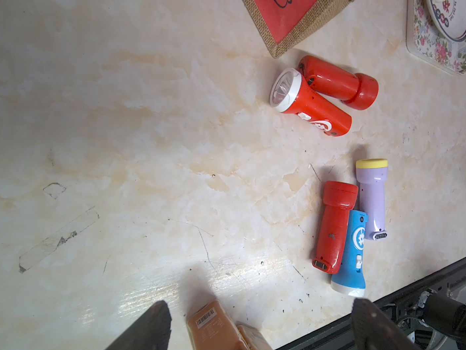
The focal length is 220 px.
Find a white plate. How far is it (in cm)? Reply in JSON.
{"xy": [453, 13], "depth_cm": 47.7}
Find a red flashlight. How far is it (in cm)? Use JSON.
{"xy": [339, 196], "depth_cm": 30.5}
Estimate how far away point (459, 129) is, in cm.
53.0
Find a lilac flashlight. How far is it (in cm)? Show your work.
Position in the image: (372, 170)
Edges: (371, 159), (371, 239)
Size in pixels = 239 - 159 = 80 px
Physical size: about 11.8 cm
Distance from the camera = focal length * physical size / size in pixels = 220 * 11.8 / 80 = 32.5 cm
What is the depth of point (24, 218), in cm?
18.7
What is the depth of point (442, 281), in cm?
50.1
